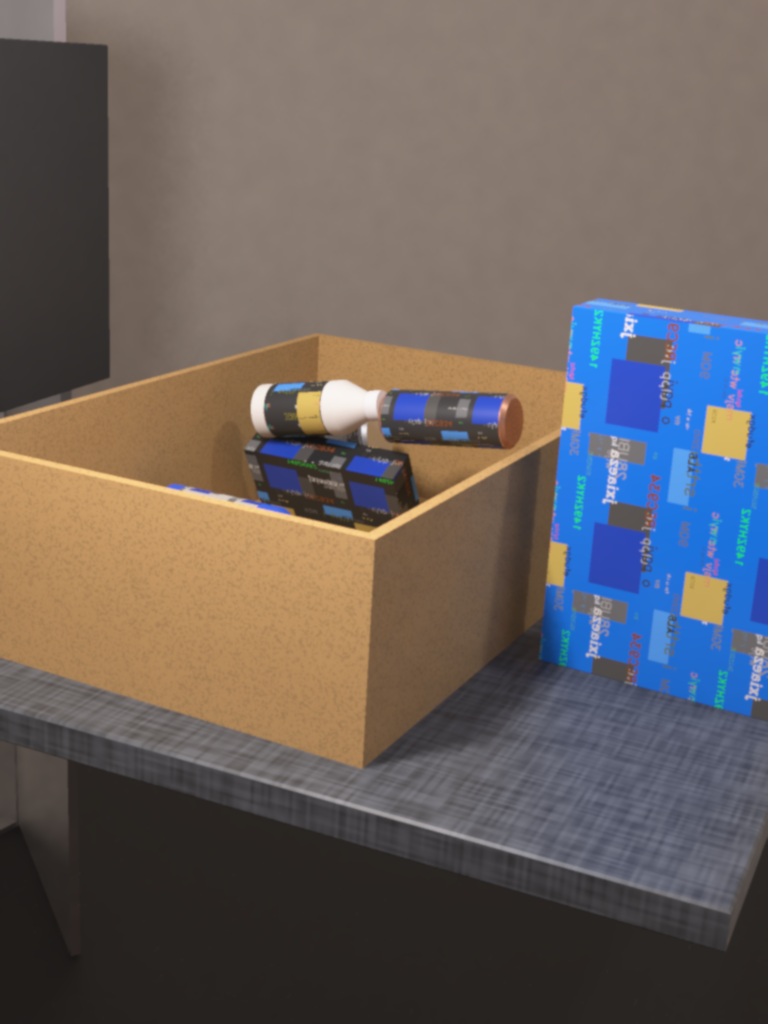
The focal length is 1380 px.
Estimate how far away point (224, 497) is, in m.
1.310
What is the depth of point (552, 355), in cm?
374.9
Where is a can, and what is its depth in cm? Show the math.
Position in the image: (451, 418)
Edges: (378, 416), (522, 422)
Size in pixels = sqrt((522 - 378)**2 + (422 - 416)**2) = 144 px
Real size ~ 14.0 cm
Depth = focal length * real size / size in pixels = 1380 * 14.0 / 144 = 134.2 cm
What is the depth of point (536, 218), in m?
3.622
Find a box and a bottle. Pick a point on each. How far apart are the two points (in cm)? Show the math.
Box: at (332, 480), depth ~ 139.4 cm
Bottle: at (313, 408), depth ~ 136.2 cm
Gap in the image plane ~ 7.2 cm
Depth gap = 139.4 - 136.2 = 3.2 cm
Total distance = sqrt(gap in the image plane**2 + depth gap**2) = sqrt(7.2**2 + 3.2**2) = 7.9 cm
